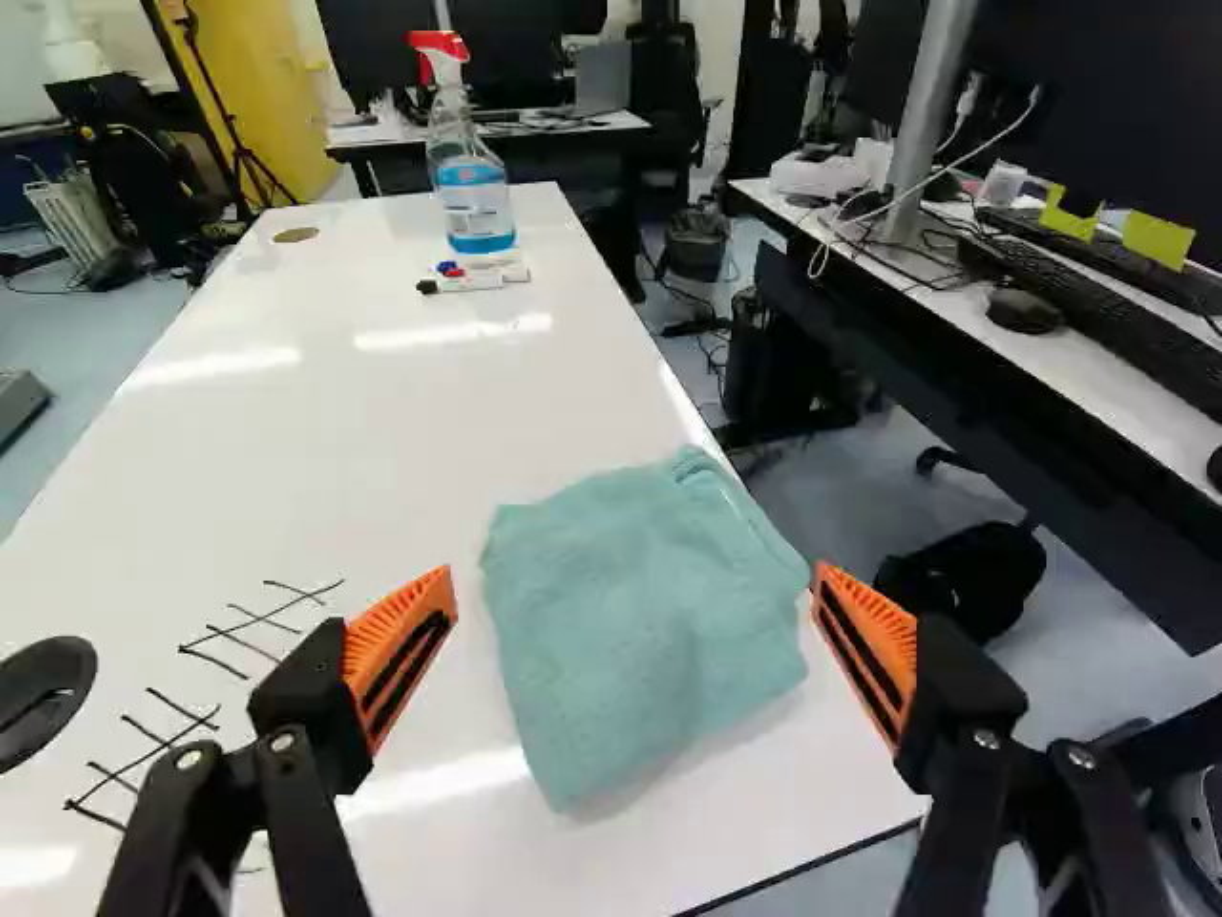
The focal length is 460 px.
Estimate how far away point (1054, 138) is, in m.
0.52
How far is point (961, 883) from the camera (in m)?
0.08
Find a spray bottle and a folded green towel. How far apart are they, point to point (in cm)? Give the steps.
Spray bottle: at (472, 163), depth ~ 66.5 cm
Folded green towel: at (640, 621), depth ~ 25.3 cm
Gap in the image plane ~ 59.1 cm
Depth gap = 66.5 - 25.3 = 41.2 cm
Total distance = sqrt(gap in the image plane**2 + depth gap**2) = sqrt(59.1**2 + 41.2**2) = 72.0 cm
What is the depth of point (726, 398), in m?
1.66
